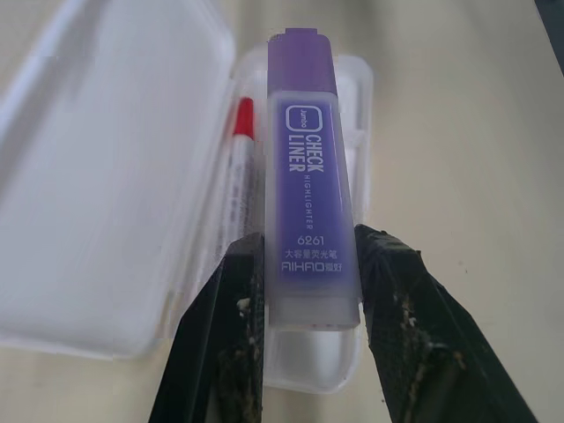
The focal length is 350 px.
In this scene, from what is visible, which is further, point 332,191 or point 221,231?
point 221,231

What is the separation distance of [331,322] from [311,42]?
3.85 inches

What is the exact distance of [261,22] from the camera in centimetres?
26.1

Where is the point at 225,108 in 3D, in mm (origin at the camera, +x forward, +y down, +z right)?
(220, -66, -36)

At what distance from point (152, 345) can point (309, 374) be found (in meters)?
0.076

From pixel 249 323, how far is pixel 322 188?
45mm

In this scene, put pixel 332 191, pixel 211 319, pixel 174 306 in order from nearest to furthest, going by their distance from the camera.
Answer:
pixel 211 319 → pixel 332 191 → pixel 174 306

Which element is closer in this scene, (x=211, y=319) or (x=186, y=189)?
(x=211, y=319)

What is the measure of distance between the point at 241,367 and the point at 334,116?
3.03 inches

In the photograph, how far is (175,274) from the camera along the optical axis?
18.4cm

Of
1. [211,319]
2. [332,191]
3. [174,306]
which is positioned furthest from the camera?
[174,306]

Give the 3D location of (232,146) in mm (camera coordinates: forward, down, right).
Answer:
(205, -39, -30)

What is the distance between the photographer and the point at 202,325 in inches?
2.50

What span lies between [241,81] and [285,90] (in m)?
0.135

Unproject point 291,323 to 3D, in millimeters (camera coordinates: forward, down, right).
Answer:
(84, 27, 2)

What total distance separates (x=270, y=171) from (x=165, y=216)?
0.101 meters

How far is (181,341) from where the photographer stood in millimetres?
62

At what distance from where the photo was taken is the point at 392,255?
0.077 meters

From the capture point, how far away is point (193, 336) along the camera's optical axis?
0.062 m

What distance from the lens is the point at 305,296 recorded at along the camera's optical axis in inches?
3.30

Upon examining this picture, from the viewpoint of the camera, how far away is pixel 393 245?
8.2 cm

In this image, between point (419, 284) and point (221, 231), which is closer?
point (419, 284)

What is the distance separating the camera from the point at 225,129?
21.5cm
